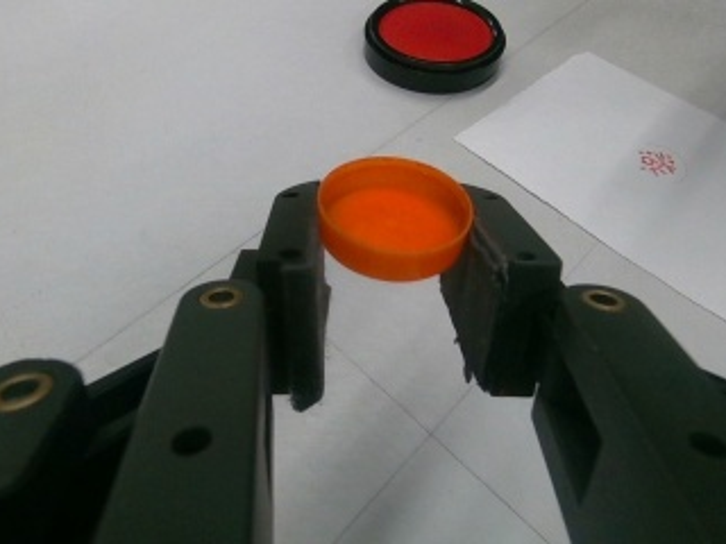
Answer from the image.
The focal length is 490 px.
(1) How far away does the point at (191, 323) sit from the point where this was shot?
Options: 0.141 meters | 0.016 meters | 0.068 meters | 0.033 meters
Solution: 0.068 meters
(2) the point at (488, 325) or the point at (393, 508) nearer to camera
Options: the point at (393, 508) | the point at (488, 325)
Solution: the point at (488, 325)
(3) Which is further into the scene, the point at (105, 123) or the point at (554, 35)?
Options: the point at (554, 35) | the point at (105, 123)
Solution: the point at (554, 35)
